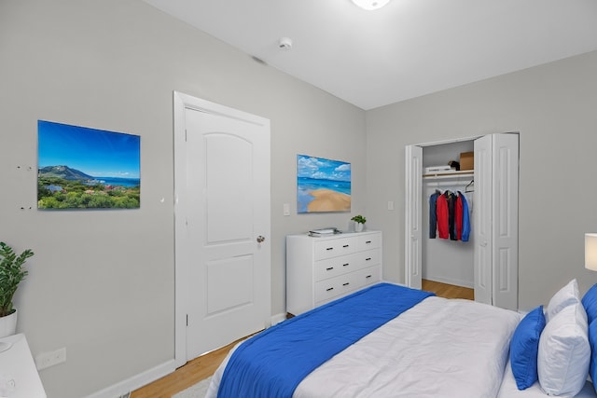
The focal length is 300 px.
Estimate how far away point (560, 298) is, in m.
1.49
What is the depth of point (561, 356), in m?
1.10
